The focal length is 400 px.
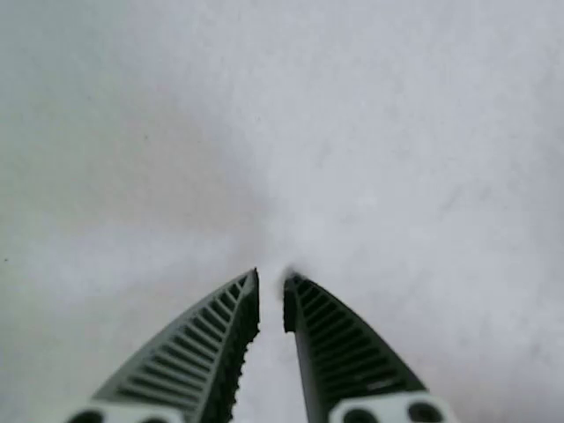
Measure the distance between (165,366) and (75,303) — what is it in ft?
0.255

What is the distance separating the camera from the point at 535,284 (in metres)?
0.154

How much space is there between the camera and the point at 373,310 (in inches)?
6.03

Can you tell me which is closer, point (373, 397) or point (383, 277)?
point (373, 397)

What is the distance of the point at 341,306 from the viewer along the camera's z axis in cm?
11.3

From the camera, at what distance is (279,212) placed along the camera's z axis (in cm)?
14.7

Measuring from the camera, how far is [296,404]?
156 millimetres

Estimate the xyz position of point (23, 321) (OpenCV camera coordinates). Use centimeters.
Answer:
(-9.7, 4.1, 14.9)

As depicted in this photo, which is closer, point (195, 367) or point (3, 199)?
point (195, 367)

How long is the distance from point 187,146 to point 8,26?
2.87 inches

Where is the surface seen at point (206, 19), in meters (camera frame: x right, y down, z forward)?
(-0.026, -0.066, 0.138)

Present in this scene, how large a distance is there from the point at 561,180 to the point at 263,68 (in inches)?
4.63

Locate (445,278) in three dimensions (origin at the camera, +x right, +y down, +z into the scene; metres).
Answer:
(0.062, 0.026, 0.152)

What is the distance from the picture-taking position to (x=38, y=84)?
0.139m

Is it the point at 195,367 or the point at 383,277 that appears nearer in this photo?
the point at 195,367

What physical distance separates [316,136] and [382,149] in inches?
0.96

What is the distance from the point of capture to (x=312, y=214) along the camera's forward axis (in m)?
0.147

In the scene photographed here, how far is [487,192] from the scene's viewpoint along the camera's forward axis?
5.85 inches

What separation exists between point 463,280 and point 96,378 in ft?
0.477

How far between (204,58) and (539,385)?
0.180 m

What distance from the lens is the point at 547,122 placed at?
146mm
